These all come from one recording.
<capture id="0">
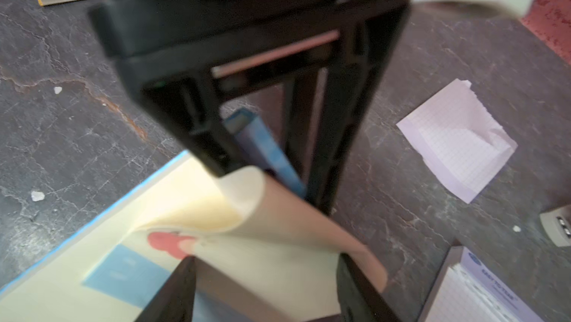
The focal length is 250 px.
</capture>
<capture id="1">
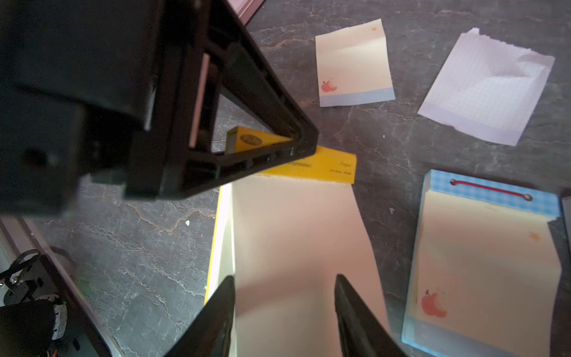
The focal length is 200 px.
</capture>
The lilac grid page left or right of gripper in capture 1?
Right
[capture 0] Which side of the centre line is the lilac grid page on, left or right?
Right
